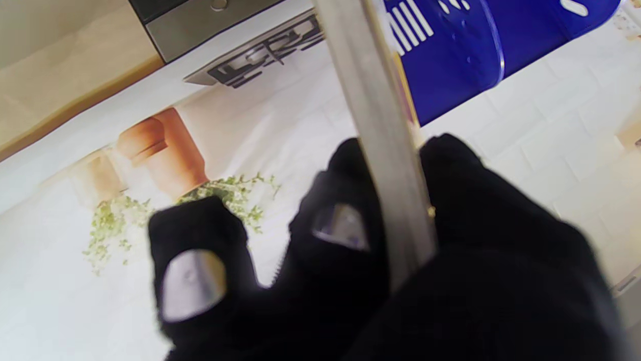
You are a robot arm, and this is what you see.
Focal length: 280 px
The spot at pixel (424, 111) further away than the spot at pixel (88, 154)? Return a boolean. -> False
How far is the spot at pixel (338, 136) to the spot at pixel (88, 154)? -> About 32.9 centimeters
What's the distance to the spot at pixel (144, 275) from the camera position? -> About 36.0 centimeters
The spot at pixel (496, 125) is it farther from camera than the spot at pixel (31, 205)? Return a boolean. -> True
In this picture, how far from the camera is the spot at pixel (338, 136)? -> About 38.8 centimeters
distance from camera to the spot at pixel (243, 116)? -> About 37.4 centimeters
